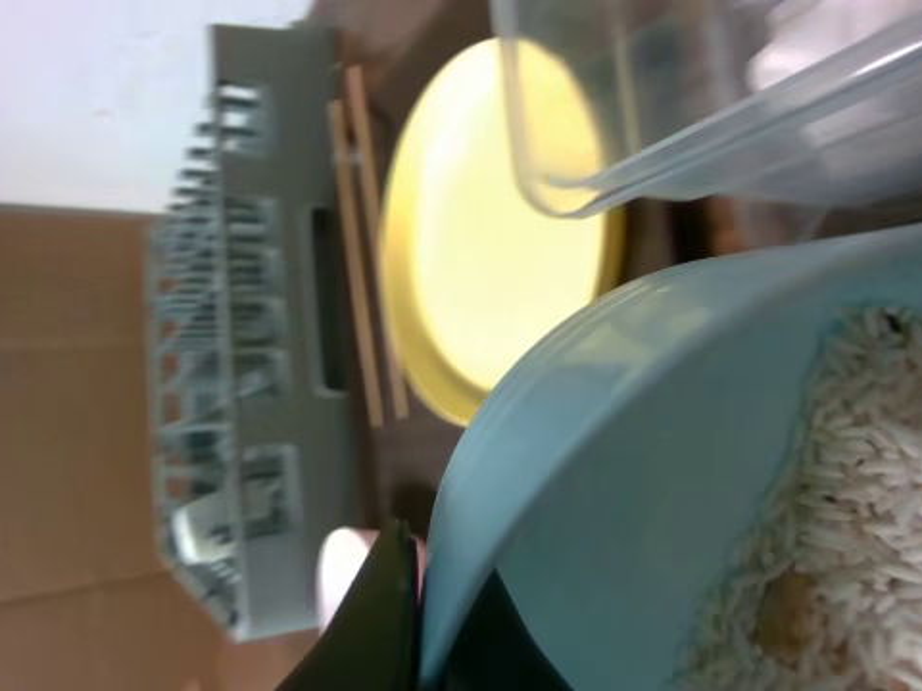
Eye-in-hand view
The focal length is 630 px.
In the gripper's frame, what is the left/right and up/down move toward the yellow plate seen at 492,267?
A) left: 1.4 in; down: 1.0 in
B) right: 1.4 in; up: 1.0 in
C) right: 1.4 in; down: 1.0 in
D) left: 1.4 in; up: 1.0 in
C
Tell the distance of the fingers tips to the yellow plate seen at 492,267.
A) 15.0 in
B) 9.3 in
B
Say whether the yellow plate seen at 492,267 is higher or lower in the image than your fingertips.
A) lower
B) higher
B
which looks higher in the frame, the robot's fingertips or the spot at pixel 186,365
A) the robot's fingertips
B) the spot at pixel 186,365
B
